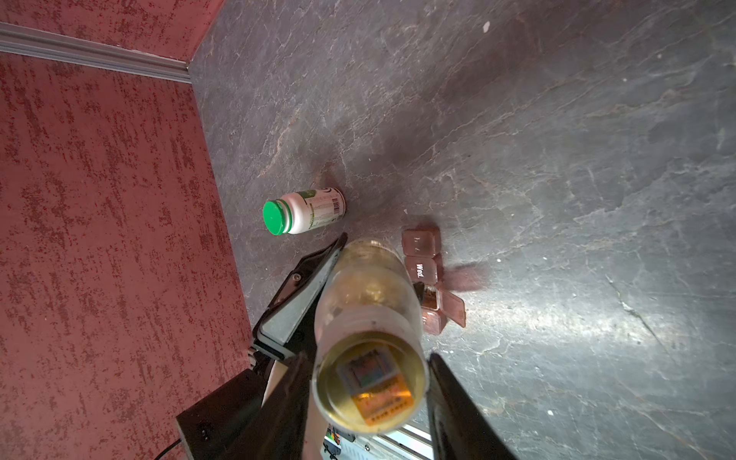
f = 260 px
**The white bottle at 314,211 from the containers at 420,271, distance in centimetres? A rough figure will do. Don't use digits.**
Fifteen centimetres.

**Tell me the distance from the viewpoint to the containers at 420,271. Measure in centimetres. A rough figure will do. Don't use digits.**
Twenty-nine centimetres.

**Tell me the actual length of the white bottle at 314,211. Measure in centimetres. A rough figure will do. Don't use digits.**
Eleven centimetres.

